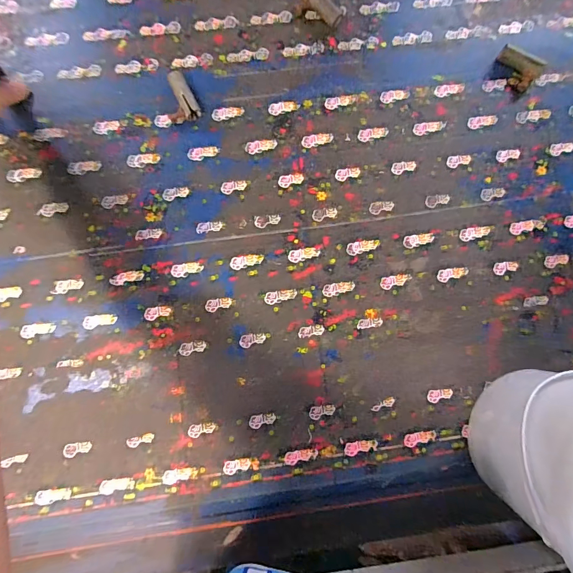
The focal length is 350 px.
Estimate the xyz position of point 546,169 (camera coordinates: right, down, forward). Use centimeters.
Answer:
(36.0, -16.2, 48.6)

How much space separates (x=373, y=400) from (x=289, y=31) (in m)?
0.517

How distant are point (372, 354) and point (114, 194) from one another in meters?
0.396

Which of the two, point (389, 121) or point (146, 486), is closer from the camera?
point (146, 486)

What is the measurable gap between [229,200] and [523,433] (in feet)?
1.382

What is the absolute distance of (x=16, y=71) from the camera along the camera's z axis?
1.526 ft

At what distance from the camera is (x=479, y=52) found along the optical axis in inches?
19.70

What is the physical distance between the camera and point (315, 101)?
48.0cm

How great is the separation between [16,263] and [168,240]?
0.624ft

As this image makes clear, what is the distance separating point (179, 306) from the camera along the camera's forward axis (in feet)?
1.474

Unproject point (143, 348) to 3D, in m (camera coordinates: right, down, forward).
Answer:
(-0.181, 0.079, 0.443)

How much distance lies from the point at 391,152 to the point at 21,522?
0.661m

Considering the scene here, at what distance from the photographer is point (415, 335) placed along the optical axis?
457mm

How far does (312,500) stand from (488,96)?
0.595 metres

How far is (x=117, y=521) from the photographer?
431 millimetres

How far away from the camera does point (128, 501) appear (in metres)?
0.430

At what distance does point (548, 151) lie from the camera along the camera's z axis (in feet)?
1.611

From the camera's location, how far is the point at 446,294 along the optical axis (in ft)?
1.519

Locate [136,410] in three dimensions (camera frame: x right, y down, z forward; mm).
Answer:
(-188, 155, 438)
